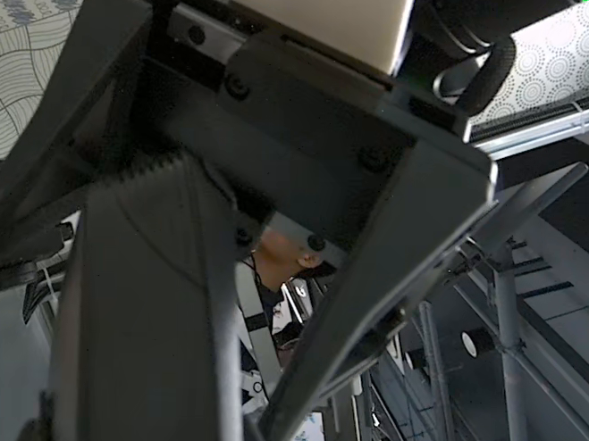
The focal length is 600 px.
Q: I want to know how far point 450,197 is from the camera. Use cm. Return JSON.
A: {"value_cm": 15.6}
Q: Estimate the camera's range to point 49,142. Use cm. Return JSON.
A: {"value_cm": 13.6}
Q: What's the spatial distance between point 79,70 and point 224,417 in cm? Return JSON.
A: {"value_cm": 9.9}
